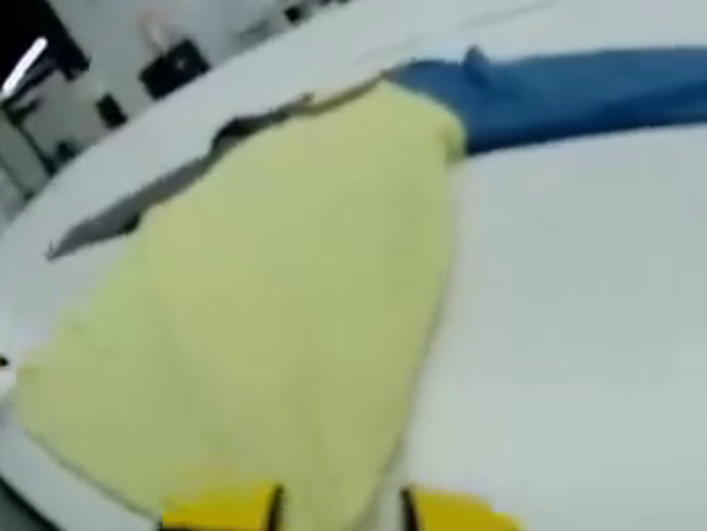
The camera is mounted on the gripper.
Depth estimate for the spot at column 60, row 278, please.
524 mm.
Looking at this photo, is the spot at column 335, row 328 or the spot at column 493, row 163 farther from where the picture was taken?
The spot at column 493, row 163.
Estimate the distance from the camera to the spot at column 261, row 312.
258 mm.
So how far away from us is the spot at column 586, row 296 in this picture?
169 mm.
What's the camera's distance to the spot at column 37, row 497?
223 mm.
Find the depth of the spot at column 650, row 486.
108 mm.
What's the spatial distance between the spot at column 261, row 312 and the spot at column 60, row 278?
415 mm.
